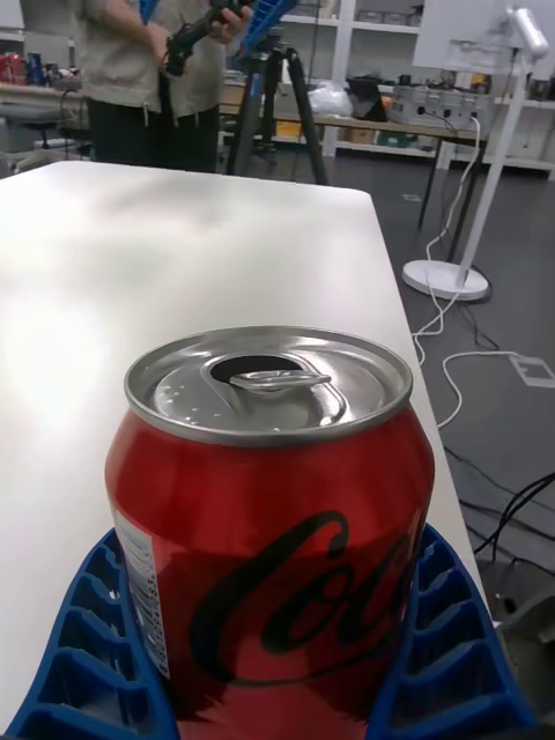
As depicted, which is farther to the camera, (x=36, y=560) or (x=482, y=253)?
(x=482, y=253)

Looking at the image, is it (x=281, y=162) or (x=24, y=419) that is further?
(x=281, y=162)

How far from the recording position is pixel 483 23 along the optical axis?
192.8 centimetres

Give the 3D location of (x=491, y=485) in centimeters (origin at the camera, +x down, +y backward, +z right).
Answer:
(31.5, -126.3, 60.5)

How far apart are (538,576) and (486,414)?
0.863 m

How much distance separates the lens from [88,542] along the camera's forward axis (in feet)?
0.664

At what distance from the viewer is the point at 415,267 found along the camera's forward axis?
8.278ft

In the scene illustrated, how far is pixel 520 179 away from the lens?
197.41 inches

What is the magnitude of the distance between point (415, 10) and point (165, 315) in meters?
4.979

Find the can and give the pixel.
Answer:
(269, 519)

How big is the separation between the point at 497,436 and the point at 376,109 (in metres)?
1.866

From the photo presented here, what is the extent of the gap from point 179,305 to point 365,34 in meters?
4.905

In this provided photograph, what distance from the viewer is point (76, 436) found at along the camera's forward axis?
25.9 cm

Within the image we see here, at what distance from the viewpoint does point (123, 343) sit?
1.136 ft

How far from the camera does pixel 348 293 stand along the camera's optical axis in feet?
1.501

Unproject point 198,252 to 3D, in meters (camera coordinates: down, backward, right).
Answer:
(-0.138, -0.521, -0.089)

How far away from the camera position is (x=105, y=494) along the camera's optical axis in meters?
0.226

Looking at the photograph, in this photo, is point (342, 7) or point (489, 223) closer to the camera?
point (489, 223)
